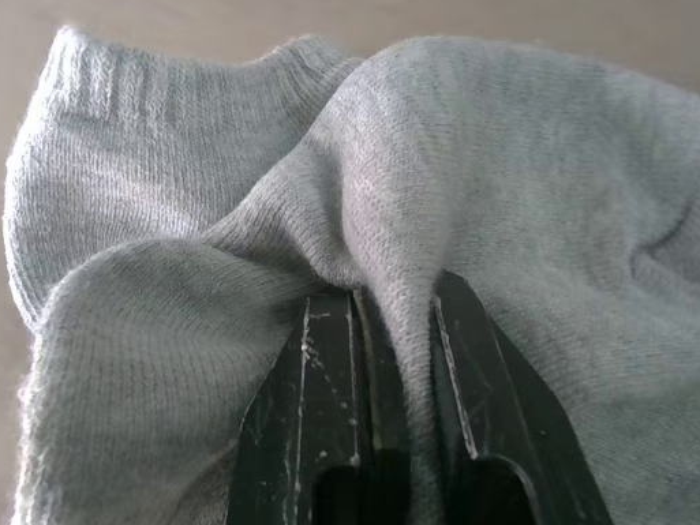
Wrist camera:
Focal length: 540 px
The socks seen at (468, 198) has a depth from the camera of 9.8 cm.
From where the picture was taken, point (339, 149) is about 9.4 cm away.
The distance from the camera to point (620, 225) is 10.3 cm.
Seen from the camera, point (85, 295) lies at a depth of 7.1 cm.
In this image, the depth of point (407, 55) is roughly 10.5 cm.
